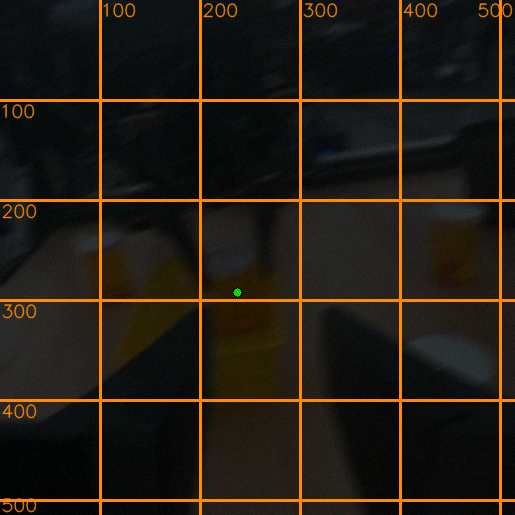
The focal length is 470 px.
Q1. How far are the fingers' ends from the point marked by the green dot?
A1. 278 millimeters

